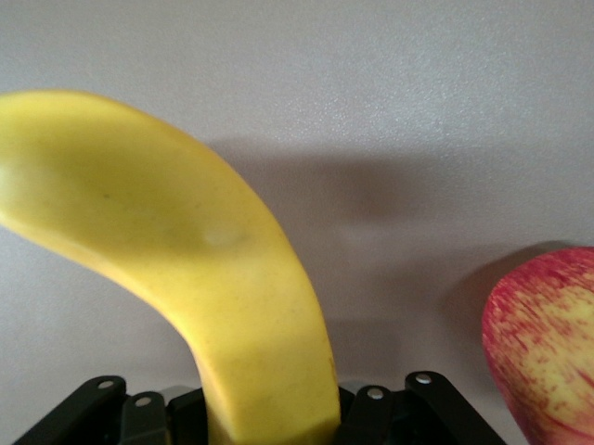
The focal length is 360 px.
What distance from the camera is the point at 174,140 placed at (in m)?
0.078

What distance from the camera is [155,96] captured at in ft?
0.503

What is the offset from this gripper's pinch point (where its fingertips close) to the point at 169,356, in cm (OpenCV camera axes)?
(-5.5, 0.3, 1.5)

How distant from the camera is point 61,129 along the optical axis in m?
0.073

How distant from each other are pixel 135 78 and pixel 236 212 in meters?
0.109

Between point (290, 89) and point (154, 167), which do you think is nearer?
point (154, 167)

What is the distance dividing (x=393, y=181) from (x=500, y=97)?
0.049m

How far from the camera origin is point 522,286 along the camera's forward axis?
11.9 cm

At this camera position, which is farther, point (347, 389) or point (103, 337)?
point (103, 337)

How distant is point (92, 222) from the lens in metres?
0.075

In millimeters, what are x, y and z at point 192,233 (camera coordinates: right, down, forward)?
(-24, 1, 79)

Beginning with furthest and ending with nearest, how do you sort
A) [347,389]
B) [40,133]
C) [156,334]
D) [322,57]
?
[156,334], [322,57], [347,389], [40,133]

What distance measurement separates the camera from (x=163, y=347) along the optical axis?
0.179m

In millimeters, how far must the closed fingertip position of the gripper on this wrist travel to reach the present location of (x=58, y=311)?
119

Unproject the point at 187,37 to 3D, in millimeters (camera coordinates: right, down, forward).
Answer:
(-46, -77, 146)

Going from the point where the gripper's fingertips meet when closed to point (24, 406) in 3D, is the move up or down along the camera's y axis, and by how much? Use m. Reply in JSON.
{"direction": "down", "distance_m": 0.040}

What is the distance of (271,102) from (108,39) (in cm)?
7.6

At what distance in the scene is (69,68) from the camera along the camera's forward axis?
157 mm

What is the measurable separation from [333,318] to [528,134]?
10.7cm

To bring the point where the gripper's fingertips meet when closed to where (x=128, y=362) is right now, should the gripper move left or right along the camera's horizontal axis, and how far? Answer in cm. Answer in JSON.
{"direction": "left", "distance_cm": 7.8}

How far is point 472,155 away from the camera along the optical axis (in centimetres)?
13.8

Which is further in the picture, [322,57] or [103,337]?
[103,337]

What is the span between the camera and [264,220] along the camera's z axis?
0.284 feet

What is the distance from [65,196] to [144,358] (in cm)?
13.5

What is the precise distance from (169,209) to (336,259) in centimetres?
9.1

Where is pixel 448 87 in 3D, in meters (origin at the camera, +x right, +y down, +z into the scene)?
(0.056, -0.052, 0.134)

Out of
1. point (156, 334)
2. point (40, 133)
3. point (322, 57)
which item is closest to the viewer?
point (40, 133)
